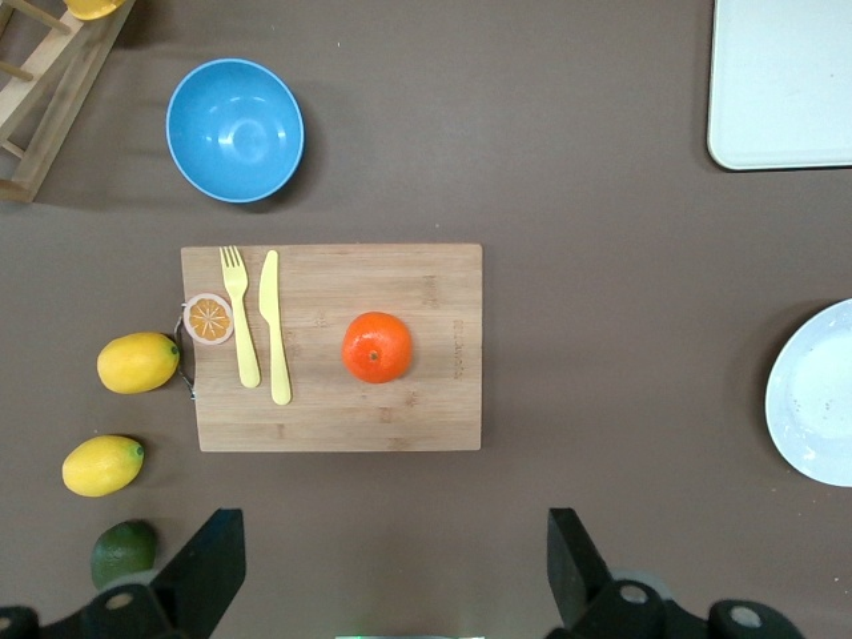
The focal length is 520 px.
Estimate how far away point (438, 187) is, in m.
0.561
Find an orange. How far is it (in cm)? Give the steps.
Location: (377, 340)
Edge pixels: (342, 347), (412, 347)
Size in pixels = 412 − 342 = 70 px
Actual size ≈ 7.1 cm
Distance from the camera = focal length × actual size / size in pixels = 520 × 7.1 / 70 = 52.7 cm
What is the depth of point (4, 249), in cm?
57.1
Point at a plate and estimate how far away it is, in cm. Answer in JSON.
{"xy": [808, 389], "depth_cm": 59.7}
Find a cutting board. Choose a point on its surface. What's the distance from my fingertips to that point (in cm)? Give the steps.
Where the fingertips would meet: at (397, 520), depth ≈ 16.4 cm
Cutting board: at (427, 285), depth ≈ 56.7 cm
Ahead = object depth − fingertip depth = 56.7 − 16.4 = 40.3 cm
Right of the fingertips ≈ 0.8 cm
Down from the fingertips ≈ -10.6 cm
Distance = √(ahead² + right² + down²) = √(40.3² + 0.8² + (-10.6)²) = 41.7 cm
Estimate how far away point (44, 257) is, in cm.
57.2
